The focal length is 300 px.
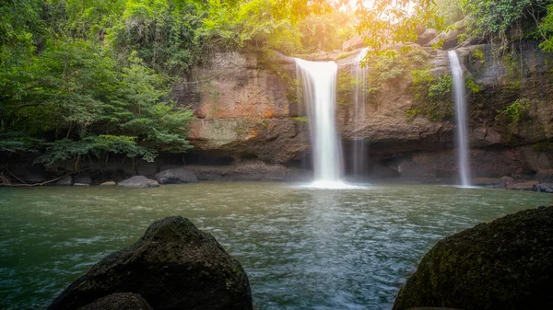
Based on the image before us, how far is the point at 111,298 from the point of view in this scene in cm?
227

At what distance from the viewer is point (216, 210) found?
8.27m

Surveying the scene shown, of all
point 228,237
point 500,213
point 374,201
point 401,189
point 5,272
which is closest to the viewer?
point 5,272

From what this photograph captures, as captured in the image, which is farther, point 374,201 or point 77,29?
point 77,29

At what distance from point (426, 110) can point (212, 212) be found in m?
14.9

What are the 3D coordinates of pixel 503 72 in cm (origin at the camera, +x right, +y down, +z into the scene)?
(1250, -456, 1667)

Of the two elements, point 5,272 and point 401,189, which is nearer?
point 5,272

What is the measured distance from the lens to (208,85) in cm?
1897

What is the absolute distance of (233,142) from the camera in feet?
60.6

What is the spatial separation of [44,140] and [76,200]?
7.69 m

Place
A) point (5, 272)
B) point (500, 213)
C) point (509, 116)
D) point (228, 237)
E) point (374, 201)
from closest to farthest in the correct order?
point (5, 272), point (228, 237), point (500, 213), point (374, 201), point (509, 116)

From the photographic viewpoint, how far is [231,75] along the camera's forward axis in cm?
1902

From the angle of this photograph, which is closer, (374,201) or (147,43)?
(374,201)

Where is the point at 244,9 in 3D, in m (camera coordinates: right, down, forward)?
(-1.85, -8.47, 17.62)

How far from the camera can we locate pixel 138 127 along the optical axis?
54.6 feet

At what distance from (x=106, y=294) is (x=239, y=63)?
17.9 metres

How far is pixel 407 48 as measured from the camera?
593 centimetres

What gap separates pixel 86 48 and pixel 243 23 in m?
8.87

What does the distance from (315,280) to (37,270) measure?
11.6 ft

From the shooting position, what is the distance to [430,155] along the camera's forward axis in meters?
19.9

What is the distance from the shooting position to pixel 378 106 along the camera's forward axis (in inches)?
714

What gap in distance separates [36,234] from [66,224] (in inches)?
31.1

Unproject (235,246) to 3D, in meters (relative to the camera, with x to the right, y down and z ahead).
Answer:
(-0.69, 1.53, 5.07)
